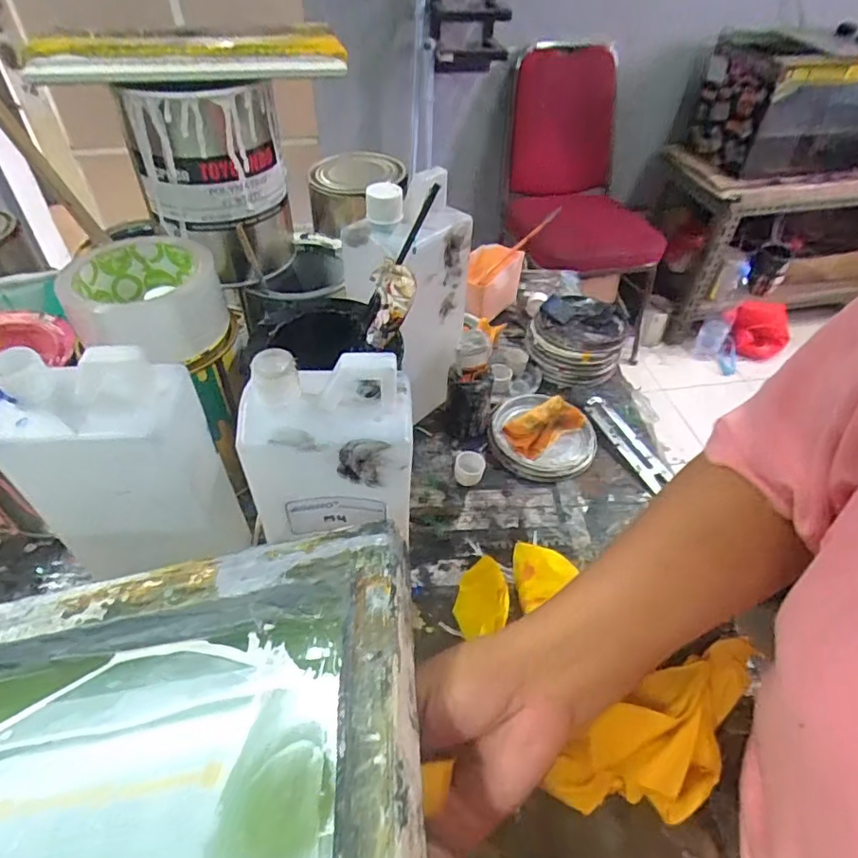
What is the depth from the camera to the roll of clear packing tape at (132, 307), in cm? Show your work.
Edges: (58, 299), (226, 299)
True span across the line of sight ≈ 11.4 cm
Span in the image = 226 − 58 = 168 px
Focal length ≈ 560 px
Distance = focal length × true span ÷ span in the image = 560 × 11.4 ÷ 168 = 38.0 cm
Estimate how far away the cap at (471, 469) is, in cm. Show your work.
Edges: (469, 450), (469, 487)
True span across the line of sight ≈ 3.4 cm
Span in the image = 487 − 450 = 37 px
Distance = focal length × true span ÷ span in the image = 560 × 3.4 ÷ 37 = 51.5 cm
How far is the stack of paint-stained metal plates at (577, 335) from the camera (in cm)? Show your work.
Edges: (526, 336), (627, 336)
True span across the line of sight ≈ 11.3 cm
Span in the image = 627 − 526 = 101 px
Distance = focal length × true span ÷ span in the image = 560 × 11.3 ÷ 101 = 62.7 cm
